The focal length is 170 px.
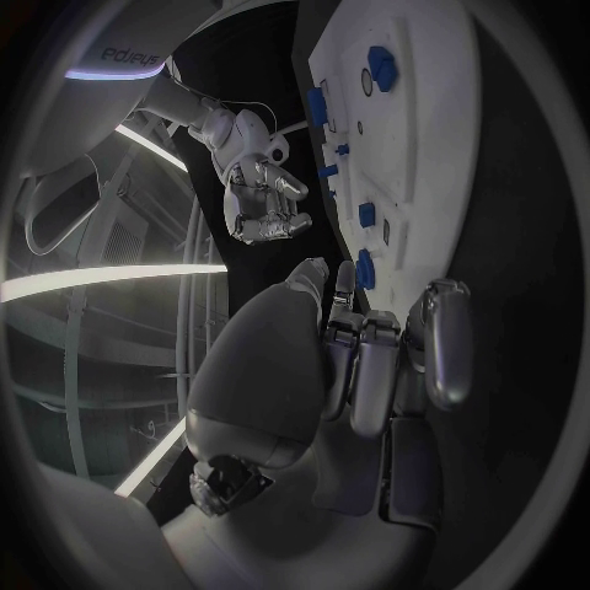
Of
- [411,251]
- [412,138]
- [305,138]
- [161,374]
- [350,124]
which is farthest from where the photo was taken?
[161,374]

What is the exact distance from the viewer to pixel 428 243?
4.04 inches

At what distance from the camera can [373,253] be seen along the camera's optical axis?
8.25 inches

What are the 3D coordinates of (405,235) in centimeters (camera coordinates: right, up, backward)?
(10.0, 4.6, -13.3)

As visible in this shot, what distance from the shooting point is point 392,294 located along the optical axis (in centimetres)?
19.9

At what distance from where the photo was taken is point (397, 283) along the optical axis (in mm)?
177

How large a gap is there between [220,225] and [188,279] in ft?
4.191

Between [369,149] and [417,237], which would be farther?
[369,149]

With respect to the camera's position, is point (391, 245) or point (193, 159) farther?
point (193, 159)

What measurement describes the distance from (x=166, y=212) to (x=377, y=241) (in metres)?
3.257

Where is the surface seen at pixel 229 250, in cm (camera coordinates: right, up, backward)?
(-64.7, 34.9, -147.9)

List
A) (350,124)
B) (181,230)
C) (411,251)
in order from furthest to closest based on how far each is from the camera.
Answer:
(181,230) > (350,124) > (411,251)

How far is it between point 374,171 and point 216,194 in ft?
5.069

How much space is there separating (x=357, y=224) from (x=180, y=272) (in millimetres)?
2125

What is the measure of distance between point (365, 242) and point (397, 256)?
0.414ft

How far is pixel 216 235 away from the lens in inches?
58.12

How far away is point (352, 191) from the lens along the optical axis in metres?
0.267

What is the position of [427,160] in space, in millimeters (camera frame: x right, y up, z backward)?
(85, 71, -76)

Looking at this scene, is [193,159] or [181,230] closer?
[193,159]

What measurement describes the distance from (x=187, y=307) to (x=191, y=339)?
1.275 ft

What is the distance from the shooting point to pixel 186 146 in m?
1.037

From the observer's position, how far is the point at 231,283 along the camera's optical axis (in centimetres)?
151.2

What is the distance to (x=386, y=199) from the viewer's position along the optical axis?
0.148 meters
